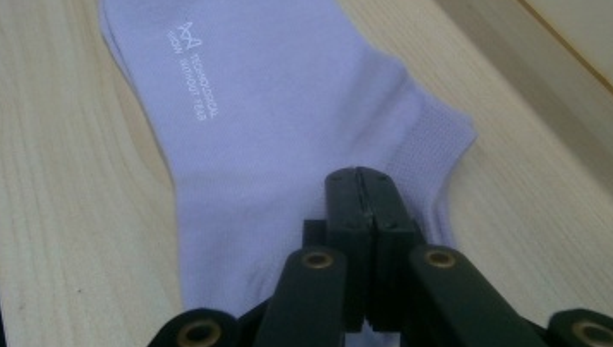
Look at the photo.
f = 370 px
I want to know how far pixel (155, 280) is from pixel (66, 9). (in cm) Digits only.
11.9
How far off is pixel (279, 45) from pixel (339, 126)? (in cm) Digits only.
4.2
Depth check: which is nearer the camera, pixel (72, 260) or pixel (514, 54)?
pixel (72, 260)
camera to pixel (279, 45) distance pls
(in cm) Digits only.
13.1
